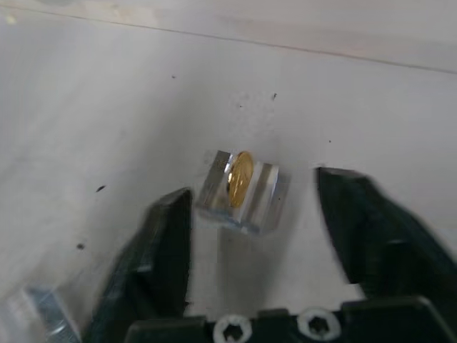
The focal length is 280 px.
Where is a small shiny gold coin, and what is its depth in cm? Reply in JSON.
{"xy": [239, 179], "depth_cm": 11.9}
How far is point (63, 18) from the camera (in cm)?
19.9
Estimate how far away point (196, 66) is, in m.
0.17
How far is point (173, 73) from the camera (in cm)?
17.0
